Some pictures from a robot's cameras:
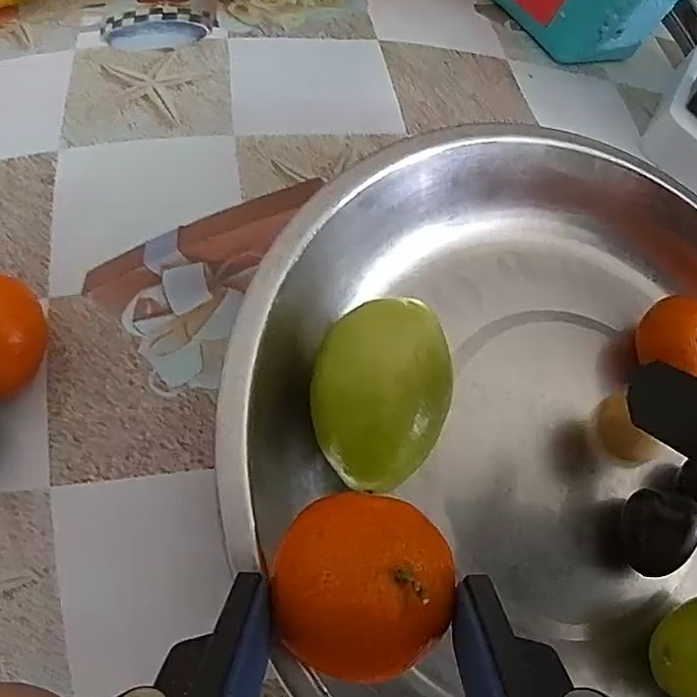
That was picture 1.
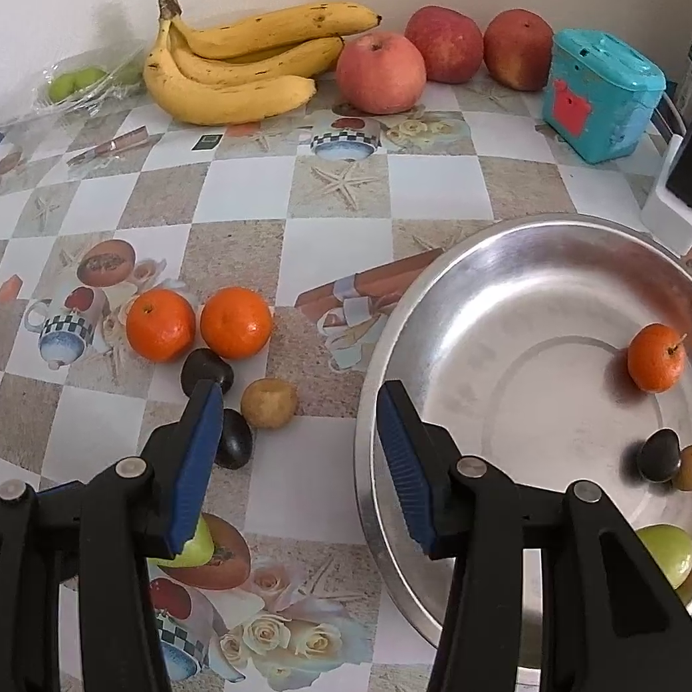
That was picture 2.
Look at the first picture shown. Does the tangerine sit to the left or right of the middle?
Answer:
right
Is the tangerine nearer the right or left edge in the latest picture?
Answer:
left
